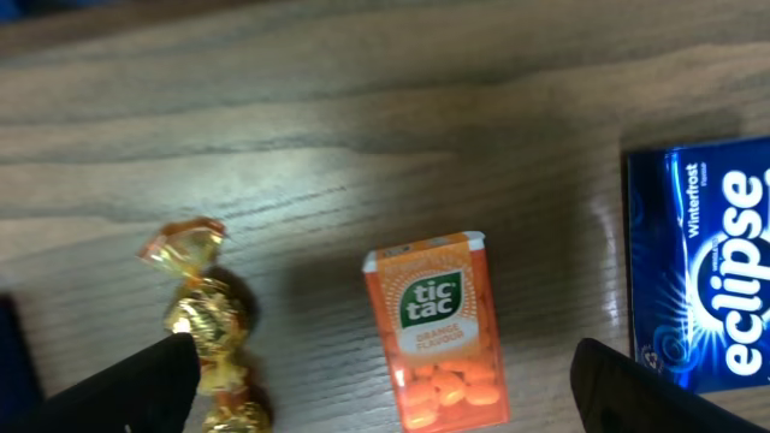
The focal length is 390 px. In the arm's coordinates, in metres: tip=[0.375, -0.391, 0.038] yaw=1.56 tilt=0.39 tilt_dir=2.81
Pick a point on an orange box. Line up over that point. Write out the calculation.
Orange box: at (426, 274)
Where the gripper would land: (372, 324)
Offset right in the picture ≈ 0.016 m
Offset up in the picture ≈ 0.016 m
Picture right, in the arm's axes = (cos(yaw), sin(yaw)) = (cos(1.56), sin(1.56)) = (0.011, 1.000)
Picture up, in the arm's axes = (-sin(yaw), cos(yaw)) = (-1.000, 0.011)
Move = offset right × picture right + offset up × picture up = 0.016 × (0.011, 1.000) + 0.016 × (-1.000, 0.011) = (-0.016, 0.016) m
Goal = tip + move = (0.375, -0.391) + (-0.016, 0.016) = (0.359, -0.375) m
Distance to move = √((-0.016)² + 0.016²) = 0.023 m
Already lined up (within 0.02 m)? 0.023 ≥ 0.02, so no
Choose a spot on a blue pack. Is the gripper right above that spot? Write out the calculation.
Blue pack: at (699, 187)
Where the gripper would land: (372, 324)
Offset right in the picture ≈ 0.093 m
Offset up in the picture ≈ 0.043 m
Picture right, in the arm's axes = (cos(yaw), sin(yaw)) = (cos(1.56), sin(1.56)) = (0.011, 1.000)
Picture up, in the arm's axes = (-sin(yaw), cos(yaw)) = (-1.000, 0.011)
Move = offset right × picture right + offset up × picture up = 0.093 × (0.011, 1.000) + 0.043 × (-1.000, 0.011) = (-0.042, 0.093) m
Goal = tip + move = (0.375, -0.391) + (-0.042, 0.093) = (0.333, -0.298) m
Distance to move = √((-0.042)² + 0.093²) = 0.102 m
Lined up (within 0.02 m)? 0.102 ≥ 0.02, so no
